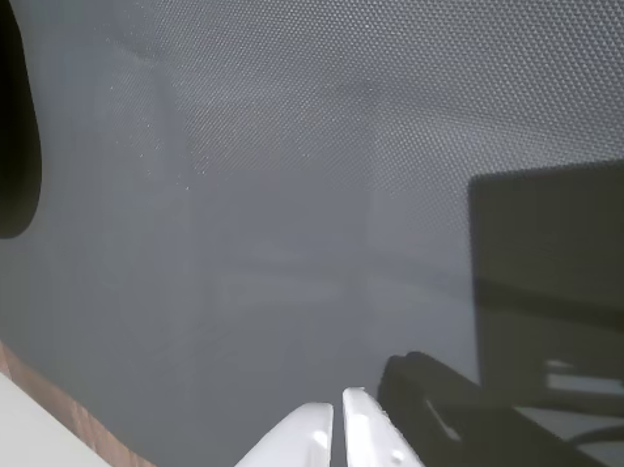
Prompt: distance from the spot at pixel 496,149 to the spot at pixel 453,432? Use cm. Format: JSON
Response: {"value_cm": 8.0}

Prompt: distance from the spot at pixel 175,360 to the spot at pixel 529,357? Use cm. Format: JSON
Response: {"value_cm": 14.9}

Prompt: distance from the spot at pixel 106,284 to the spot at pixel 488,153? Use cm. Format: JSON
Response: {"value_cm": 18.5}

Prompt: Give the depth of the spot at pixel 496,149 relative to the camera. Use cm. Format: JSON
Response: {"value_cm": 10.1}

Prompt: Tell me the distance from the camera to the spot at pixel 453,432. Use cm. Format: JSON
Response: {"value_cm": 13.1}

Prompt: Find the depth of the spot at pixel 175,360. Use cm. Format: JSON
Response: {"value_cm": 20.4}

